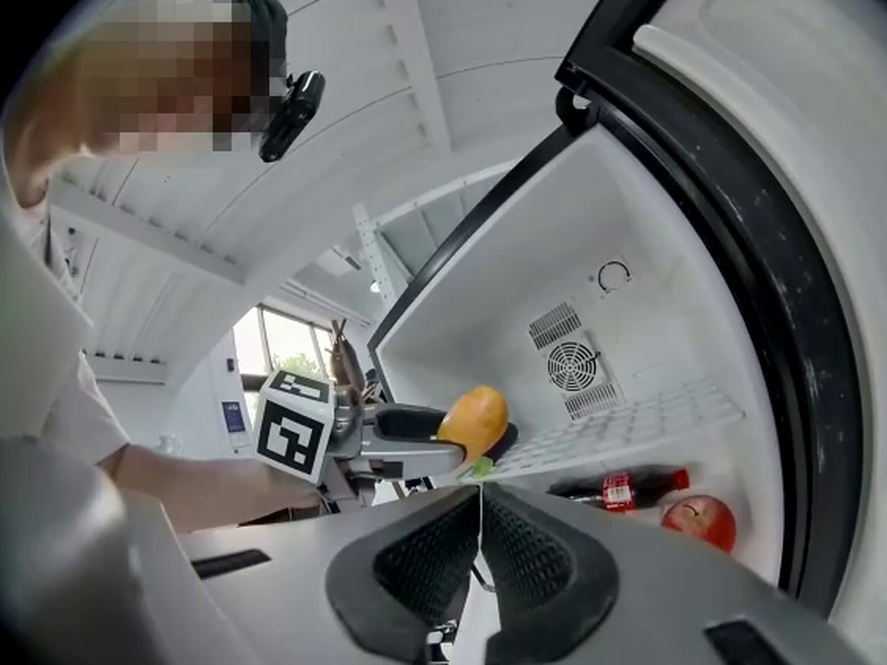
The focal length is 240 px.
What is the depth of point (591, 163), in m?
0.14
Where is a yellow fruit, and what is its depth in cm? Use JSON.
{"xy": [475, 423], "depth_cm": 22.9}
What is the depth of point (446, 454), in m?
0.21
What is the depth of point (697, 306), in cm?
14.5
